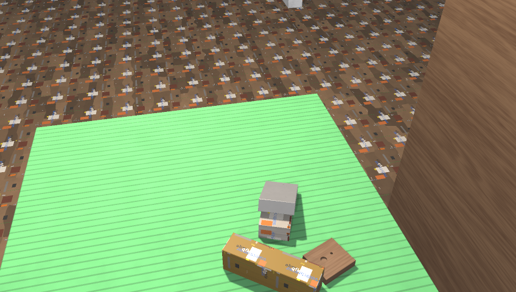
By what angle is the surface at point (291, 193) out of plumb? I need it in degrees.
64 deg

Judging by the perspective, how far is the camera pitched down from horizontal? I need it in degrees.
39 deg

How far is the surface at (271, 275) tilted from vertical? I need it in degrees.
0 deg

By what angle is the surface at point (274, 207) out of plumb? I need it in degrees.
26 deg

